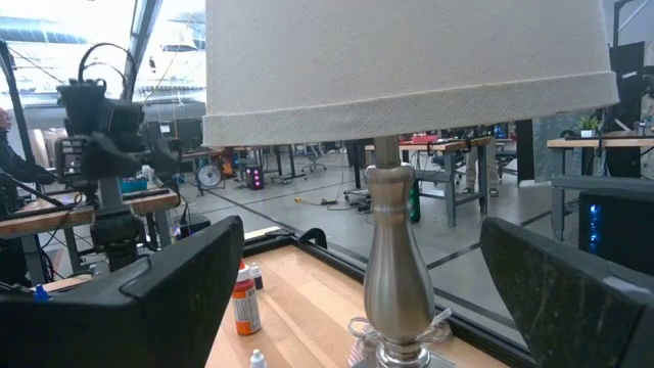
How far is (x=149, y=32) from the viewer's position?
13.877ft

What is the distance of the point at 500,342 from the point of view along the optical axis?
37.6cm

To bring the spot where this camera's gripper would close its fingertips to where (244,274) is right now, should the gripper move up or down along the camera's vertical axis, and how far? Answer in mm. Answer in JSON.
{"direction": "down", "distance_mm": 112}

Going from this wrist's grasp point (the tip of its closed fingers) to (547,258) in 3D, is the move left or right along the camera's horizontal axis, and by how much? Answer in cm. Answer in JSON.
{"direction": "right", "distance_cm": 4.1}

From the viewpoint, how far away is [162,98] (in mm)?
4809

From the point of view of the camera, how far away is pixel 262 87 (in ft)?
0.501

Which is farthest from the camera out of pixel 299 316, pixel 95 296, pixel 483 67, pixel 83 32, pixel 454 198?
pixel 83 32

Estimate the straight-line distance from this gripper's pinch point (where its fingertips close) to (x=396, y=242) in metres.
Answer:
0.159

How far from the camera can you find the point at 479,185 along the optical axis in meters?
3.741

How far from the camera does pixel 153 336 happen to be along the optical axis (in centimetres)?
6.5

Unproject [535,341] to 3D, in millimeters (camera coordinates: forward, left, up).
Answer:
(81, -52, -39)

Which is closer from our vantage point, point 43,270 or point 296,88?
point 296,88

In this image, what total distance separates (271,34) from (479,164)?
3976 mm

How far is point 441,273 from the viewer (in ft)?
7.935

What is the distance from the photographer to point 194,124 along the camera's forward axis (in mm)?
5074

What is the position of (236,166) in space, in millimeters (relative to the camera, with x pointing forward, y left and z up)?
(5737, 1556, 293)

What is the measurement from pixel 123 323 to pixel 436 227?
139.73 inches

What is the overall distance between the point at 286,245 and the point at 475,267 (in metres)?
2.049

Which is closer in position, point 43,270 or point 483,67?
point 483,67

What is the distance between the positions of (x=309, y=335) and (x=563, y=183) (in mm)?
3028

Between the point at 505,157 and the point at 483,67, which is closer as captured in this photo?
the point at 483,67

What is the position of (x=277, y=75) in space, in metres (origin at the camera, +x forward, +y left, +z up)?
(0.149, 0.022, 0.049)

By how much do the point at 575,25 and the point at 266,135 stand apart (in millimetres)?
142

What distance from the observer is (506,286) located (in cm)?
9.2

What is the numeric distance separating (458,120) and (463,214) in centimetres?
386.2

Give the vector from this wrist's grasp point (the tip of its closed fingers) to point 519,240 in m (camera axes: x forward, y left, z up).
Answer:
(-0.023, -0.040, 0.003)

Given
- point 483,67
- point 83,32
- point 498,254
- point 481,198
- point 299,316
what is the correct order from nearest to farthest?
point 498,254 < point 483,67 < point 299,316 < point 481,198 < point 83,32
